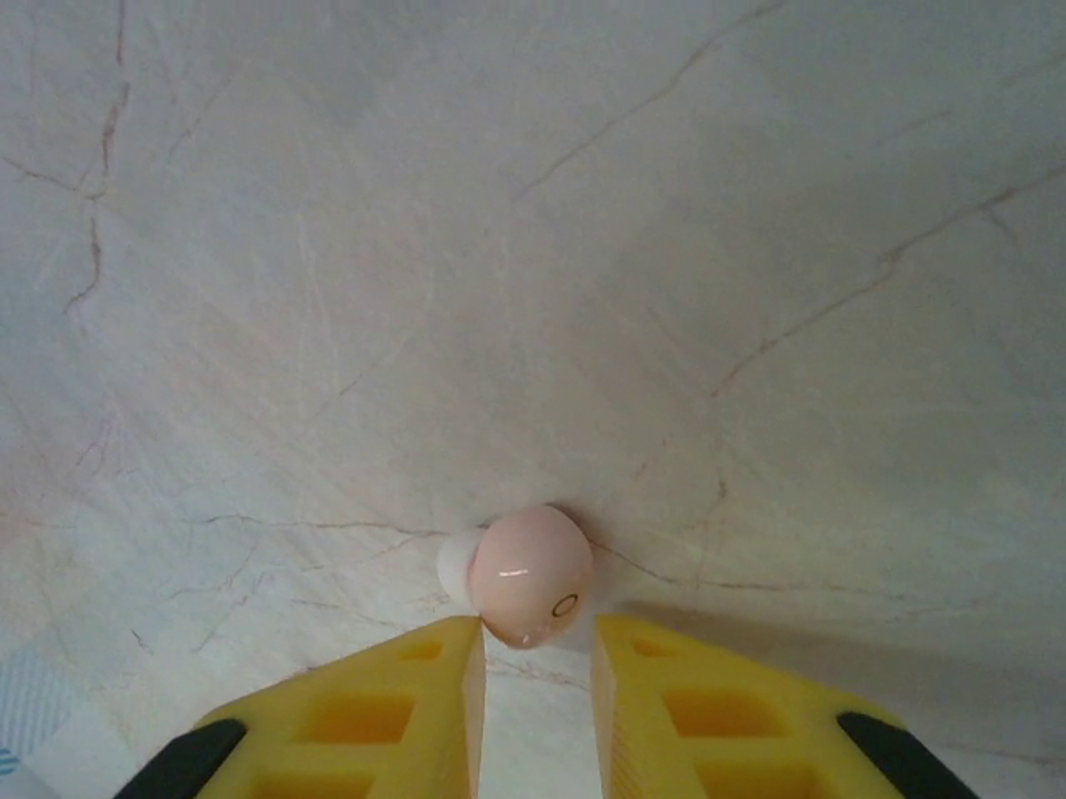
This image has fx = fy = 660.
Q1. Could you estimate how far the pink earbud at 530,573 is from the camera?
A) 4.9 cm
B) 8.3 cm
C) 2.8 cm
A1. B

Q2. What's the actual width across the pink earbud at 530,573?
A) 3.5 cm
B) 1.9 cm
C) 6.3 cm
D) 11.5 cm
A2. B

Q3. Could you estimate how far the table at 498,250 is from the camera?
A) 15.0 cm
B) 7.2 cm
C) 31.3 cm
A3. B

